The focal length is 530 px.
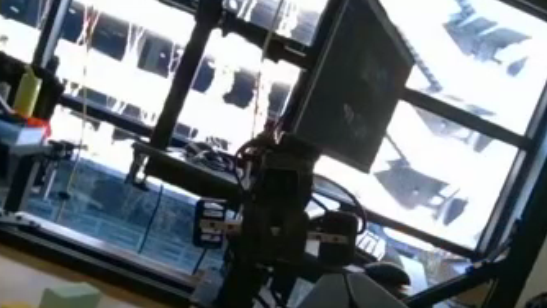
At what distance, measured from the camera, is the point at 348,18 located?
1114 millimetres

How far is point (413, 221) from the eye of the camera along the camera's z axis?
3.49 m

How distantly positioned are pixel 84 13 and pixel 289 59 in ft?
8.43

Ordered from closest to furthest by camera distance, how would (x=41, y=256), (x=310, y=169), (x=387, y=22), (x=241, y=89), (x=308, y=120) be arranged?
(x=310, y=169)
(x=41, y=256)
(x=308, y=120)
(x=387, y=22)
(x=241, y=89)

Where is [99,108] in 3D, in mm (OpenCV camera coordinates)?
(-1107, -278, 3458)

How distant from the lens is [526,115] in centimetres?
345.1

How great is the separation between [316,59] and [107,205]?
262.0 centimetres

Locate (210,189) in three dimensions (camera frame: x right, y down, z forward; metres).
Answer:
(-0.146, 0.084, 1.243)

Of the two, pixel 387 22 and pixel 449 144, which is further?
pixel 449 144

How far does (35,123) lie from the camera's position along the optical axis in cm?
218.2

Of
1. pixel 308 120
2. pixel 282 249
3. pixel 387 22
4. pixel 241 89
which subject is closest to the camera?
pixel 282 249

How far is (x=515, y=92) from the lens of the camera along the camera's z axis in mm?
3448

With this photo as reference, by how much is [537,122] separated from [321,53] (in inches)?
113.16

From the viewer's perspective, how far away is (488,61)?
3442 millimetres

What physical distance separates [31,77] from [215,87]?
113.1 cm

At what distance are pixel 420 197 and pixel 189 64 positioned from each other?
8.222 ft

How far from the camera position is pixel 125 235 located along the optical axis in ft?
11.10

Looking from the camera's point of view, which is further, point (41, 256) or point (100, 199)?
point (100, 199)

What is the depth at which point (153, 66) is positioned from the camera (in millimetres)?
3456

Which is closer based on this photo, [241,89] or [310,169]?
[310,169]

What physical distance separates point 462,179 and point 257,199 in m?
3.13

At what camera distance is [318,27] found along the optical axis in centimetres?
109.4

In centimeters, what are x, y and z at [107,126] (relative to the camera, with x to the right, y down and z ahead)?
(-105.4, -16.4, 344.3)
